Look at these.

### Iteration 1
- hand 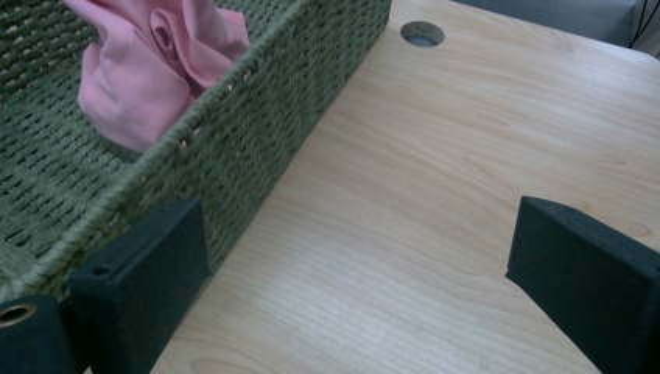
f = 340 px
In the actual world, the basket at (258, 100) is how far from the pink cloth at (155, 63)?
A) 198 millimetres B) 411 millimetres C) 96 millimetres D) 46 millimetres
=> C
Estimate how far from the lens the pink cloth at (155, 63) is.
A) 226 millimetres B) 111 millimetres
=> A
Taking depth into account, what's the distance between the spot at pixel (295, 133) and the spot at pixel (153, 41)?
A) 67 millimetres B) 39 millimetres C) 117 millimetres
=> C
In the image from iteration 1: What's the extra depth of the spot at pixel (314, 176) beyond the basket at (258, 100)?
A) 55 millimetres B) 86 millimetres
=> B
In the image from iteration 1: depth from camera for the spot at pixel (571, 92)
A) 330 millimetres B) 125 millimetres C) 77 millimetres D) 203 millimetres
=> A

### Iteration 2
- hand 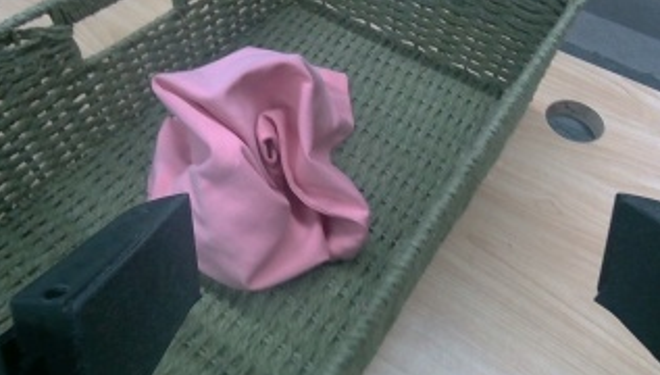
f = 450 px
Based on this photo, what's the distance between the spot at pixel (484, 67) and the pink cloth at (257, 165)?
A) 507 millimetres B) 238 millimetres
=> B
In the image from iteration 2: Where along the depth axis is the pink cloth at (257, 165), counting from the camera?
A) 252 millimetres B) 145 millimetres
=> A
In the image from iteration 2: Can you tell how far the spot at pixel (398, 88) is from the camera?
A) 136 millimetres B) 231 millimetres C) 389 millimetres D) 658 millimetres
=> C
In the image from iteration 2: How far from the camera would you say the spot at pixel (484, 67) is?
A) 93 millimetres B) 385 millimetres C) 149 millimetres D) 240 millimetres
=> B
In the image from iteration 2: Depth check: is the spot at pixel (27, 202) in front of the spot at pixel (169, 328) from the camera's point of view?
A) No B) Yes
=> A
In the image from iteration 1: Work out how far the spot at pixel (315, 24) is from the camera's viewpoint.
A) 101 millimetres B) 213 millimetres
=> B
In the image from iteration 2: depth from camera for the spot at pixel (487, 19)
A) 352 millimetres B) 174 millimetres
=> A
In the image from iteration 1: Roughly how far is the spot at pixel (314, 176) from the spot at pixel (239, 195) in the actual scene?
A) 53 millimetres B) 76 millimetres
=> B
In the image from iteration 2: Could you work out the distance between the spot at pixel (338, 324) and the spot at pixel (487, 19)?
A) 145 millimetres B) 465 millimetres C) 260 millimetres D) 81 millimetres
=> C
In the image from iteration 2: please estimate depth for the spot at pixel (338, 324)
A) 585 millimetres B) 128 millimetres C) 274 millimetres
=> C
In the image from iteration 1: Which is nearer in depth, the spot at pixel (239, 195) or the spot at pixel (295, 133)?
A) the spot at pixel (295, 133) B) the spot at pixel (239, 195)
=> B
